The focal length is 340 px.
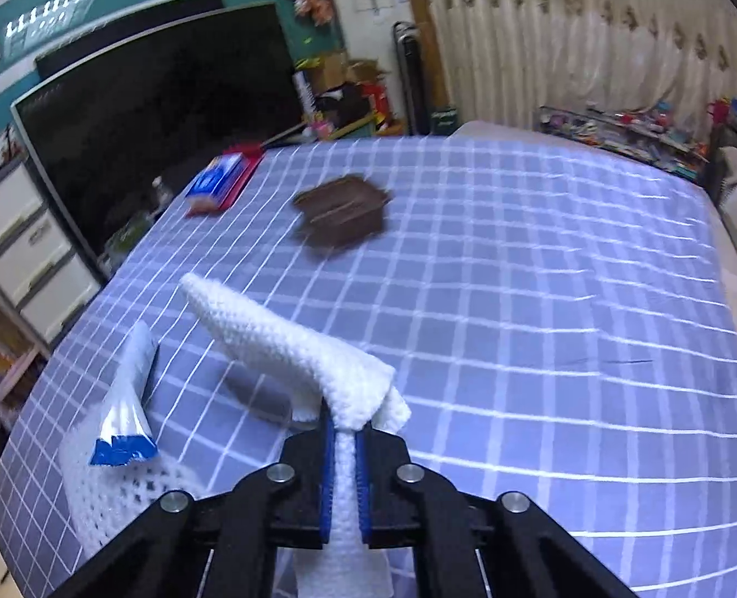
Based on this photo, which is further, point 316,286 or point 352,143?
point 352,143

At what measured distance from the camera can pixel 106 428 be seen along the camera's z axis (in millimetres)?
129

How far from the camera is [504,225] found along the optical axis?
24.9 cm

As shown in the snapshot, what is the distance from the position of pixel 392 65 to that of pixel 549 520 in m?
2.467

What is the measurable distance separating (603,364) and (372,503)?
0.503 feet

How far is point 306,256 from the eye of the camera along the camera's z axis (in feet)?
0.852

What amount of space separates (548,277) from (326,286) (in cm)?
15.1

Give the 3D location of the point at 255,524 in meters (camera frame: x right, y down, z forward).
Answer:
(-0.023, 0.046, 0.055)

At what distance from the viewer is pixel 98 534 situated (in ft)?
0.339

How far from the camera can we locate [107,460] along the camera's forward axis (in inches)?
4.87

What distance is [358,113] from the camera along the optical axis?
5.972ft

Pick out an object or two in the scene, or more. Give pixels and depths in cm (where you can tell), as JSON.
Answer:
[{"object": "wrapper", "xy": [129, 404], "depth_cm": 14.9}, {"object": "white foam net sleeve", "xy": [128, 488]}]

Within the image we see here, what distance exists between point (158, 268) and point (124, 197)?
1234mm

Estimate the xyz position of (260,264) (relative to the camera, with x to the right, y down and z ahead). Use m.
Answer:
(-0.087, -0.028, 0.263)

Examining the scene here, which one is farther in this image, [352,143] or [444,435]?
[352,143]

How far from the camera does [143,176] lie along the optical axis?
1.176 meters

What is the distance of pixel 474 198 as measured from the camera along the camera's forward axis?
281mm
